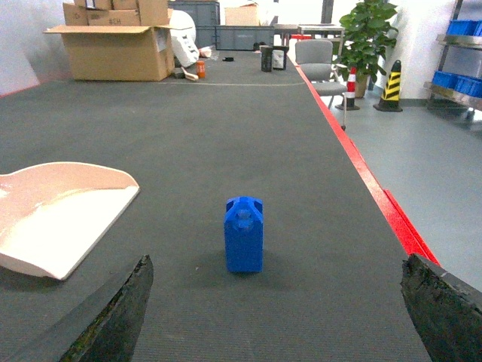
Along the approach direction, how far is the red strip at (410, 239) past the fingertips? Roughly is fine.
The red strip at (410, 239): 26 centimetres.
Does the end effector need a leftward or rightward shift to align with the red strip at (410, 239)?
Pretty sure it's right.
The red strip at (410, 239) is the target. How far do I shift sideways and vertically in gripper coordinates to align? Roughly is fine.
It's 22 centimetres right and 21 centimetres down in the gripper's frame.
